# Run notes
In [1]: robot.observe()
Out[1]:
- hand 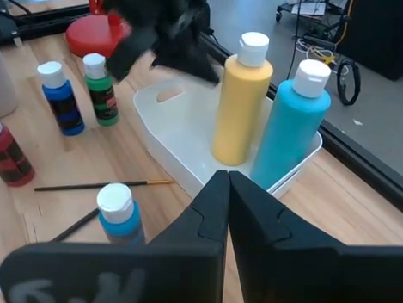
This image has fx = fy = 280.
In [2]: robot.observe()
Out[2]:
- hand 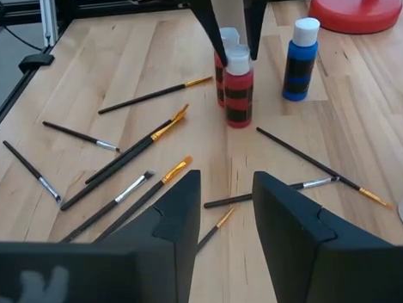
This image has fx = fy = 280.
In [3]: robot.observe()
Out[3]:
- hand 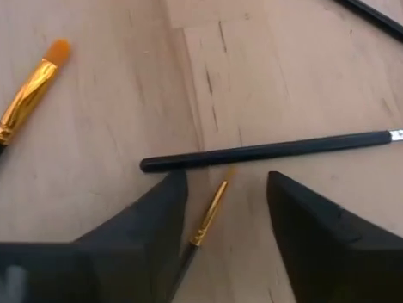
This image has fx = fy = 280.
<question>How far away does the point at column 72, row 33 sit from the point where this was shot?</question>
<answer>10.8 cm</answer>
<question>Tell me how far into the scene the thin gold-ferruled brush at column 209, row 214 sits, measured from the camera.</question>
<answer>10.4 cm</answer>
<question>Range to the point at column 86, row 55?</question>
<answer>10.7 cm</answer>
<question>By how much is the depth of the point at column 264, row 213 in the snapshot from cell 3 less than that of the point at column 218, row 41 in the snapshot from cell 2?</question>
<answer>16.4 cm</answer>
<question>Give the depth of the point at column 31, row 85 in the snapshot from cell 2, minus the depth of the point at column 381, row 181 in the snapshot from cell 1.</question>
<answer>11.2 cm</answer>
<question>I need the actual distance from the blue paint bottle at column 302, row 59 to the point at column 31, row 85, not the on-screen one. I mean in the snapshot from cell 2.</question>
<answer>42.4 cm</answer>
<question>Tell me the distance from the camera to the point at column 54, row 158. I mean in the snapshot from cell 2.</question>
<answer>35.2 cm</answer>
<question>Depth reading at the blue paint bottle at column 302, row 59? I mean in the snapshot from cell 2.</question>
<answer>32.5 cm</answer>
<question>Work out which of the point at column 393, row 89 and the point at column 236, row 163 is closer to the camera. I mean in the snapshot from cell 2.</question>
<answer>The point at column 236, row 163</answer>
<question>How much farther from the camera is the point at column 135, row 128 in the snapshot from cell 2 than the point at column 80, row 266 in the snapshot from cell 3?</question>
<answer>33.7 cm</answer>
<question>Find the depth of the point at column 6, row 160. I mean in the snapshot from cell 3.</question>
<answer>9.9 cm</answer>
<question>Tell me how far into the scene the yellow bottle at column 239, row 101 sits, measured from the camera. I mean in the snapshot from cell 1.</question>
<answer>29.2 cm</answer>
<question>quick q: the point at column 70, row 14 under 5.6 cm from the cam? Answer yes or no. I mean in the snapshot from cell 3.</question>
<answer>No</answer>
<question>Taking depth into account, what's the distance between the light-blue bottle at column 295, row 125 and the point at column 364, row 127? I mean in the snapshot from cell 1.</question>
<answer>171.9 cm</answer>
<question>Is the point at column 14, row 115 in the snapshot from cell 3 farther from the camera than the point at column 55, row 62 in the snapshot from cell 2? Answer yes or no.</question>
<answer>No</answer>
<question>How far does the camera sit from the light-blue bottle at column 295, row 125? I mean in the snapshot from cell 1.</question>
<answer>25.8 cm</answer>
